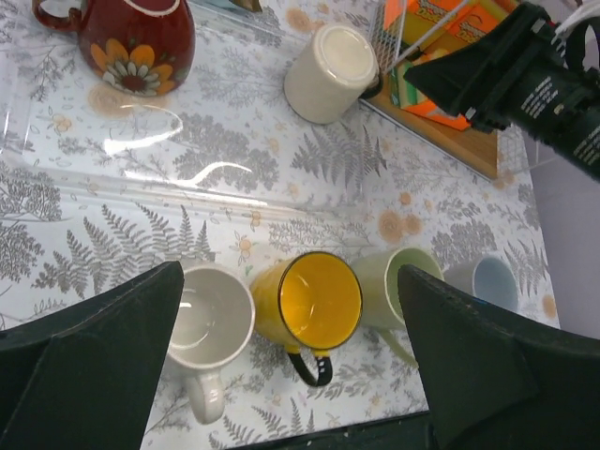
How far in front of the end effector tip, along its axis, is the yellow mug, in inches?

About 4.5 inches.

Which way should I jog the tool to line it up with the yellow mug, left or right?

Right.

